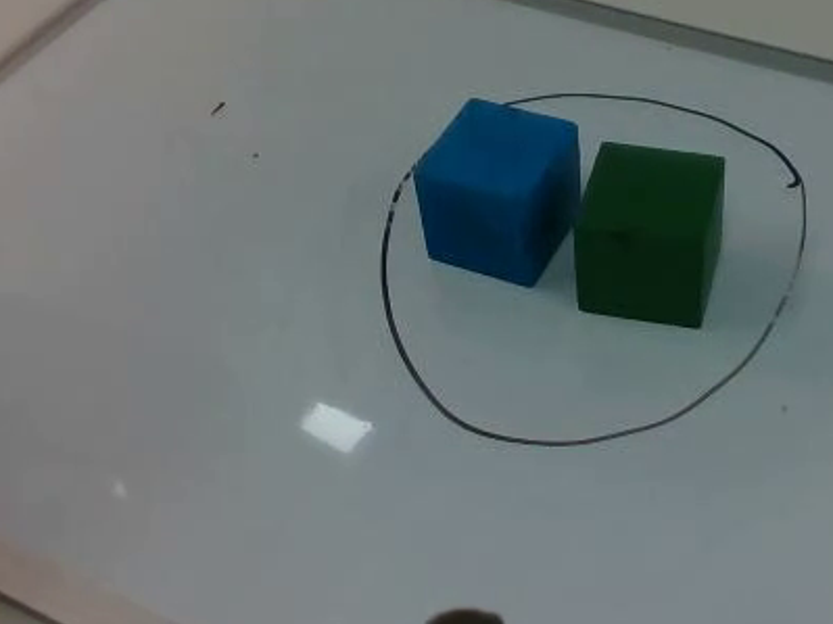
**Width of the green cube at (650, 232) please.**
Around 2.1 inches across.

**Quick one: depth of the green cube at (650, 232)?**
Its depth is about 18.4 inches.

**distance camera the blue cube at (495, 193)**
Roughly 19.2 inches.

